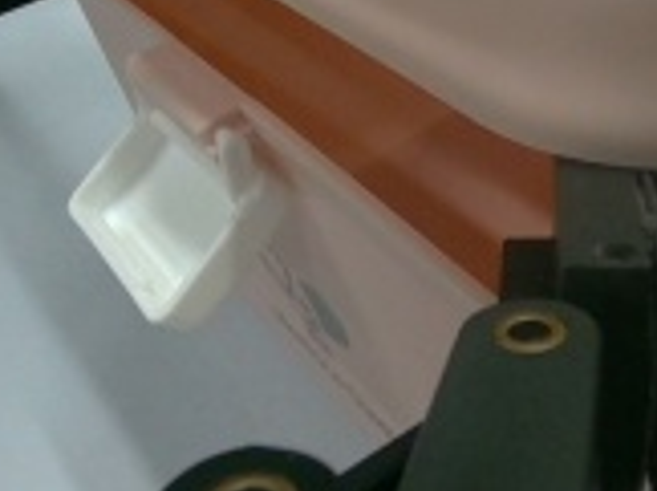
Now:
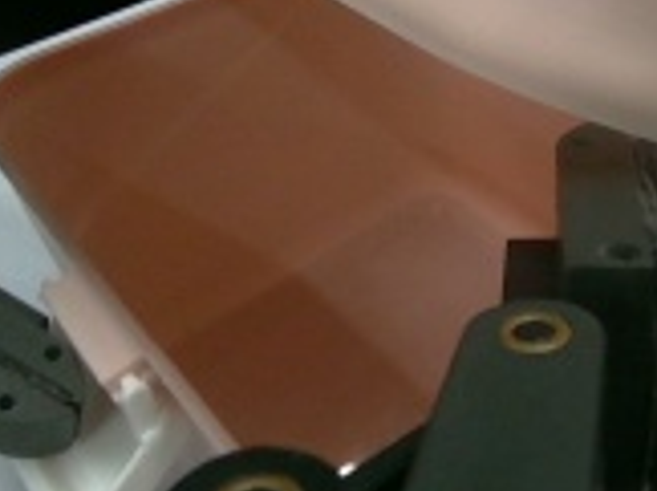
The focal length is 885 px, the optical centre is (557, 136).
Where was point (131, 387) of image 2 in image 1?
[226, 141]
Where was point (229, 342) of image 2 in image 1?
hidden
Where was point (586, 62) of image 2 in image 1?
moved
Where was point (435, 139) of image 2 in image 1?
hidden
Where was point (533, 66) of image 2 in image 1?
moved
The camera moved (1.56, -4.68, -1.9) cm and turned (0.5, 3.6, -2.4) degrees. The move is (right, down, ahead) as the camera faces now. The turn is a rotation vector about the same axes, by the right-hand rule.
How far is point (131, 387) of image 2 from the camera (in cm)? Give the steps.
Same point in image 1: (226, 141)
Lens distortion: small
Corrected for the turn = (226, 141) rotated by (-0.5, -3.6, 2.4) degrees = (161, 134)
Disparity in y = 134 - 387 = -253 px
Pixels from centre = 134 - 136 = -2 px
Depth = (focal length * move down - pixels from centre * move ahead) / disparity = (885 * (-4.68) - (-2) * (-1.9)) / (-253) = (-4141.8 - 3.8) / (-253) = -4145.6 / (-253) = 16.4 cm
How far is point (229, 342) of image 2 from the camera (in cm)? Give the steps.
Same point in image 1: hidden, so can't triangulate
Estimated depth ~ 32.3 cm
